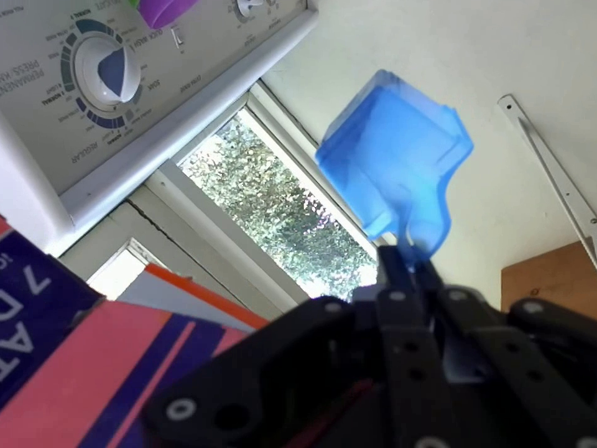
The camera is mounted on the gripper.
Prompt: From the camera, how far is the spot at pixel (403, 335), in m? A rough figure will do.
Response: approximately 0.10 m

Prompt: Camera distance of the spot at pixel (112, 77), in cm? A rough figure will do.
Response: approximately 39 cm

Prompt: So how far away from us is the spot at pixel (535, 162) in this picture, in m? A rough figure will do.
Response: approximately 0.93 m

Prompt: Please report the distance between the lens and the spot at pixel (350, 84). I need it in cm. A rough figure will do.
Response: approximately 96 cm

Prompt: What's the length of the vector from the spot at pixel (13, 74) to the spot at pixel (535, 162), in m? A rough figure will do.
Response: approximately 0.91 m

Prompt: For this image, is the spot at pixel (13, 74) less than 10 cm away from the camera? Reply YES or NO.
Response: NO

